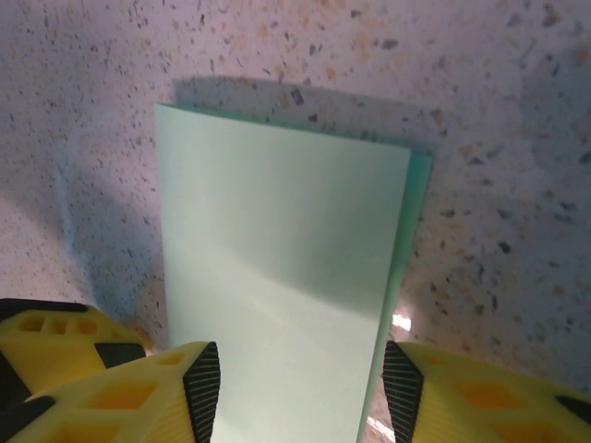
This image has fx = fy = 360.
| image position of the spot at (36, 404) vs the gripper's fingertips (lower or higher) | Lower. |
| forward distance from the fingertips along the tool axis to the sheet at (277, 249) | 34 millimetres. |
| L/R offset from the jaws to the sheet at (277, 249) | Left by 8 millimetres. |
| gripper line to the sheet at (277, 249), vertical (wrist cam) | Up by 13 millimetres. |
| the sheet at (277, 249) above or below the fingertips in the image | Above. |
